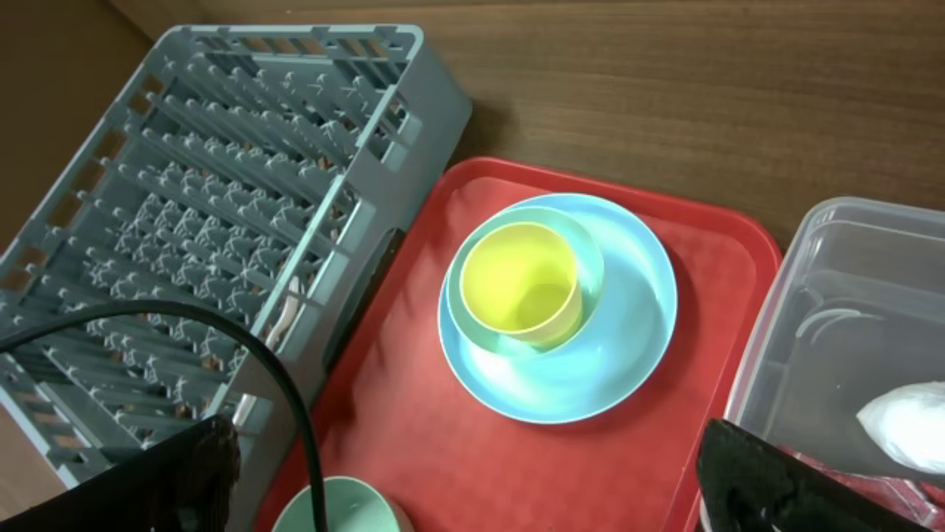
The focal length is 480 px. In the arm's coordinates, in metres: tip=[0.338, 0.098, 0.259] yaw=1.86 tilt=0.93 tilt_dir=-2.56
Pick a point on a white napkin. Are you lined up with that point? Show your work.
White napkin: pixel (908, 421)
Where the gripper would land if lowered vertically: (612, 478)
Error right in the picture ≈ 0.156 m
Error up in the picture ≈ 0.026 m
Picture right, in the arm's axes = (cos(yaw), sin(yaw)) = (cos(1.86), sin(1.86)) = (-0.285, 0.958)
Picture up, in the arm's axes = (-sin(yaw), cos(yaw)) = (-0.958, -0.285)
Move = error right × picture right + error up × picture up = 0.156 × (-0.285, 0.958) + 0.026 × (-0.958, -0.285) = (-0.069, 0.142) m
Target = tip + move = (0.338, 0.098) + (-0.069, 0.142) = (0.269, 0.240) m
Distance to move = √((-0.069)² + 0.142²) = 0.158 m
Lined up (within 0.02 m)? 0.158 ≥ 0.02, so no
